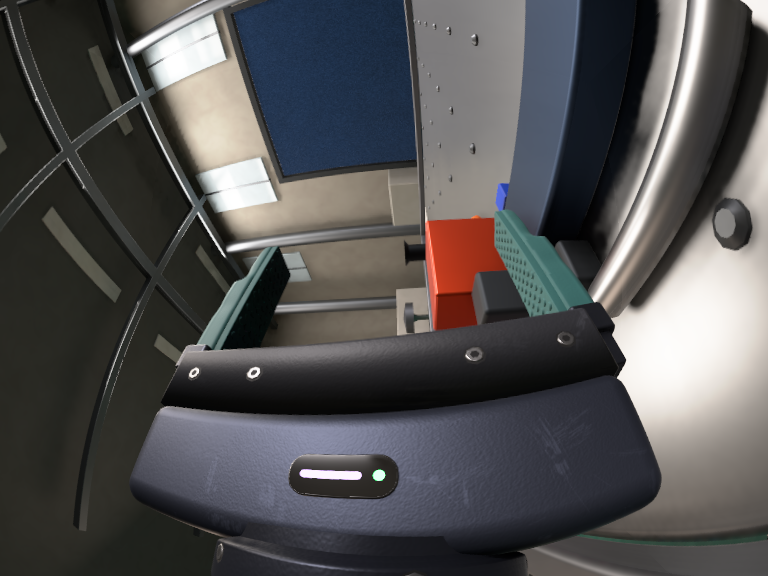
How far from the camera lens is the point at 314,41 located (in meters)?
2.400

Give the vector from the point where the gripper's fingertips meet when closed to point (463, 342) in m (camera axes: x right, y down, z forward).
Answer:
(0.016, 0.034, -0.089)

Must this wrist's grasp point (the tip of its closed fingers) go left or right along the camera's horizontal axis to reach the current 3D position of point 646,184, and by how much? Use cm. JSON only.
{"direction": "right", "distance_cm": 11.7}

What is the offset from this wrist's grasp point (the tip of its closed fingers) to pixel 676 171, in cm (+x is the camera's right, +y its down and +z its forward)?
(11.7, -2.5, -7.6)

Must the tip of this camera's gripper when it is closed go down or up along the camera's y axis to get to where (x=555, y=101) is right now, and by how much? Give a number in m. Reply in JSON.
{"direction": "up", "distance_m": 0.092}

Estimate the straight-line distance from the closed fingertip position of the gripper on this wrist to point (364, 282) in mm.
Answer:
6622

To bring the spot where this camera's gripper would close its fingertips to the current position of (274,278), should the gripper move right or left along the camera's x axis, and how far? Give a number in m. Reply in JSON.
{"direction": "left", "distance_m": 0.055}

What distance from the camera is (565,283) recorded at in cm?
8.7

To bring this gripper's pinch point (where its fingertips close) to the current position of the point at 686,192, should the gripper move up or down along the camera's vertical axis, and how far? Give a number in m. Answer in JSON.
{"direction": "up", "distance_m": 0.017}

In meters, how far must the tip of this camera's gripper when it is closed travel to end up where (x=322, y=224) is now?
5.527

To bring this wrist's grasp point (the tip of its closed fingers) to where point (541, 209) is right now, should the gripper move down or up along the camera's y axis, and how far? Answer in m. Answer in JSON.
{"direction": "up", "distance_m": 0.034}

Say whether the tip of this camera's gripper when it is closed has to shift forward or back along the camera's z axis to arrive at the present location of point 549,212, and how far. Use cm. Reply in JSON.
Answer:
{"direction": "forward", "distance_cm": 3.7}

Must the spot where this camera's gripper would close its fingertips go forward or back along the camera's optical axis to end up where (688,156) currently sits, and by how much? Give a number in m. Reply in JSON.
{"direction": "back", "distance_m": 0.084}

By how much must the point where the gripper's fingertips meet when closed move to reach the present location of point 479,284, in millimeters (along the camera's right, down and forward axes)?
(69, 20, 64)

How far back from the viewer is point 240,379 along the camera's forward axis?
2.56 inches

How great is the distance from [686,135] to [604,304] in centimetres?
10.7

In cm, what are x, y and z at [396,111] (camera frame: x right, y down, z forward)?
(14.5, -204.7, 310.1)

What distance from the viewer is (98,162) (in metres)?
2.554

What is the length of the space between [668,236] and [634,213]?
0.068ft
